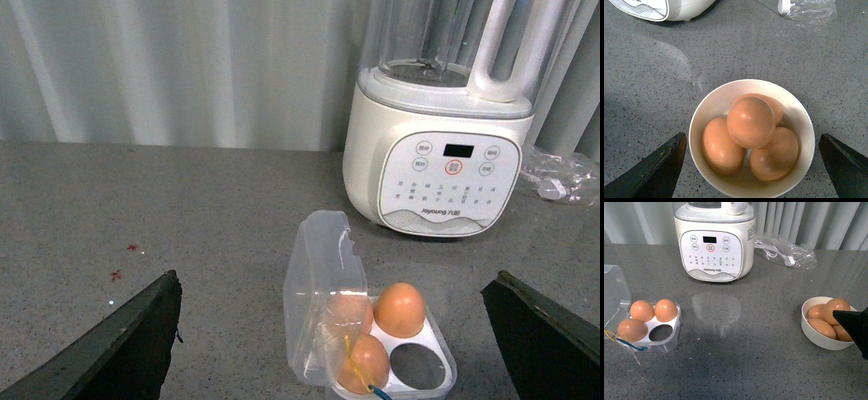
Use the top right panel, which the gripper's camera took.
Question: What is the distance between the camera and the bowl at x=711, y=101? Measure in m. Tell me briefly.
Answer: From where the picture was taken, the bowl at x=711, y=101 is about 0.174 metres away.

Question: width check, the top egg at x=751, y=122 vs 0.08 metres: is it wider
Answer: no

